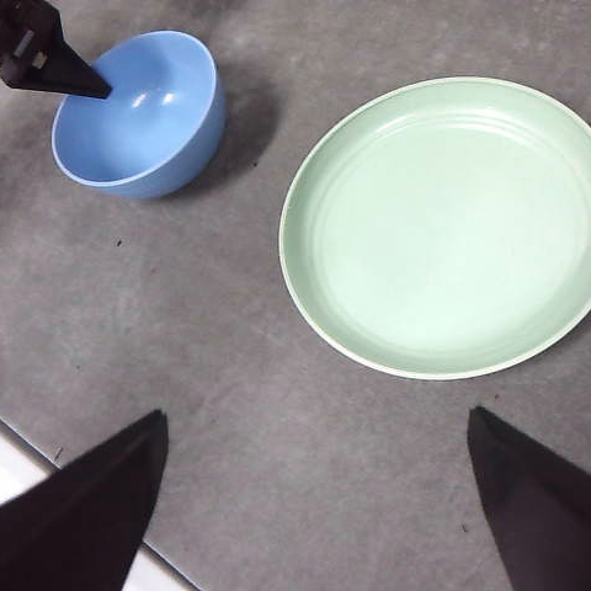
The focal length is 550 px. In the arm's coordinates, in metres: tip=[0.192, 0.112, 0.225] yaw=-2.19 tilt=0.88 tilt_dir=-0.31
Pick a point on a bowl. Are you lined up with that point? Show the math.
Bowl: pixel (138, 113)
Spot straight below the gripper: (444, 510)
Gap right in the image ≈ -0.216 m
Gap up in the image ≈ 0.304 m
Image right, in the arm's axes = (cos(yaw), sin(yaw)) = (cos(-2.19), sin(-2.19)) = (-0.580, -0.814)
Image up, in the arm's axes = (-sin(yaw), cos(yaw)) = (0.814, -0.580)
Move = gap right × image right + gap up × image up = -0.216 × (-0.580, -0.814) + 0.304 × (0.814, -0.580) = (0.373, 0.000) m
Goal = tip + move = (0.192, 0.112) + (0.373, 0.000) = (0.565, 0.112) m
Length of the move = √(0.373² + 0.000²) = 0.373 m
Lined up (within 0.02 m)? 0.373 ≥ 0.02, so no
